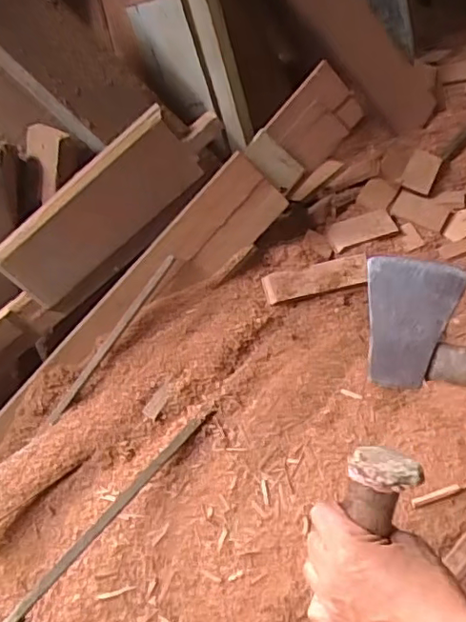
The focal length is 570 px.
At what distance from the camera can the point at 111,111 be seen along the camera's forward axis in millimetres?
808

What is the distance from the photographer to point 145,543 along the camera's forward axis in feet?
2.378

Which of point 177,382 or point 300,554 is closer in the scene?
point 300,554

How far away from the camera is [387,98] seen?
1.069 metres

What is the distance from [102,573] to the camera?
737mm

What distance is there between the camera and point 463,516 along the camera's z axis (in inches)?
26.28

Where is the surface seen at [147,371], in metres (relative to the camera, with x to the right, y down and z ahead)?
(-0.124, 0.088, 0.823)

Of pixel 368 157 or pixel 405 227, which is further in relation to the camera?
pixel 368 157

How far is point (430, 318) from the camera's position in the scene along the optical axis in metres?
0.468

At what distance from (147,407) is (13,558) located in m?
0.284

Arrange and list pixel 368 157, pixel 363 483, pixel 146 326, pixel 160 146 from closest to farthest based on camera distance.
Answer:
pixel 363 483 < pixel 160 146 < pixel 146 326 < pixel 368 157

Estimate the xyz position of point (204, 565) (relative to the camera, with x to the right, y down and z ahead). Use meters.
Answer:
(-0.035, 0.311, 0.687)

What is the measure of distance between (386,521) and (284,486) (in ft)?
0.931

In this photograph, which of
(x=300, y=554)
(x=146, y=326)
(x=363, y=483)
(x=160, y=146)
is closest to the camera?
(x=363, y=483)

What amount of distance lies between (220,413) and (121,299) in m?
0.224

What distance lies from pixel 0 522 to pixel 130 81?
2.098 ft

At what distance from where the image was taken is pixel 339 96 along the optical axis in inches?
32.90

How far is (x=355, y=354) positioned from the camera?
0.776 m

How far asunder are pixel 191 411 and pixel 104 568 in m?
0.234

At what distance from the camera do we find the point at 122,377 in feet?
2.724

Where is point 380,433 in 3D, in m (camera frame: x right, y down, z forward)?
(0.183, 0.153, 0.707)

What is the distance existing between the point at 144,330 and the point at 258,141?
12.57 inches

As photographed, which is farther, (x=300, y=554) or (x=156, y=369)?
(x=156, y=369)
